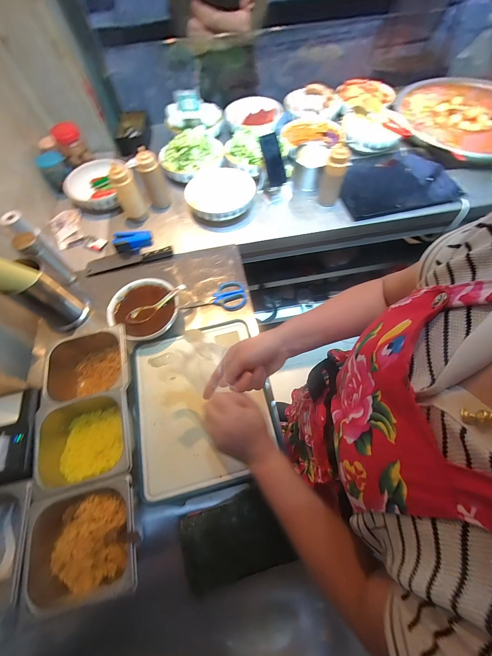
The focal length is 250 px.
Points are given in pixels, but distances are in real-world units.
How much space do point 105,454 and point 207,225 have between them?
0.73 m

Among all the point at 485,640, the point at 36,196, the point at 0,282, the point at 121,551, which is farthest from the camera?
the point at 36,196

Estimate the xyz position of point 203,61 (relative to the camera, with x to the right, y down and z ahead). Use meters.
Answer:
(-0.190, -1.184, 1.127)

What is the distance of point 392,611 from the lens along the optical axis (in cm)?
20.9

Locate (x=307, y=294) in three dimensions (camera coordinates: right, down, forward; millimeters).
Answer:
(341, -186, 1376)

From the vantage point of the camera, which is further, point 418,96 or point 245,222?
point 418,96

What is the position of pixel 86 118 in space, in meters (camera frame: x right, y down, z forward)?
(-0.604, -0.793, 0.961)

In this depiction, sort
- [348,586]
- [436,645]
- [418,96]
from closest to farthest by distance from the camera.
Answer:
[436,645], [348,586], [418,96]

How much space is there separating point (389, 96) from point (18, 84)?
1390 mm

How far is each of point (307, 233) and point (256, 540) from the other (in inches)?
32.33

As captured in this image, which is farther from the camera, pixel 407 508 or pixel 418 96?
pixel 418 96

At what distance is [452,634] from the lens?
0.15 meters

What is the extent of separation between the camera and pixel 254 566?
424mm

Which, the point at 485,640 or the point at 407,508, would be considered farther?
the point at 407,508

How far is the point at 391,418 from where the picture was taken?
22.2 centimetres

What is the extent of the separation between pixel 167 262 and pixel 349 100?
3.500 feet

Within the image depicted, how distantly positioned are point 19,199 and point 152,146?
1.909 feet

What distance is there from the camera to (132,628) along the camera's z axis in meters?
0.56

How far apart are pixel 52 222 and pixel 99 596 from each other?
103.3cm

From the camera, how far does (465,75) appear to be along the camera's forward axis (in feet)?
3.96

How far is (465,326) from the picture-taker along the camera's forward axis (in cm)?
20.0

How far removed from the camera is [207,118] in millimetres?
1003

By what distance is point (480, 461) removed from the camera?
0.15 metres
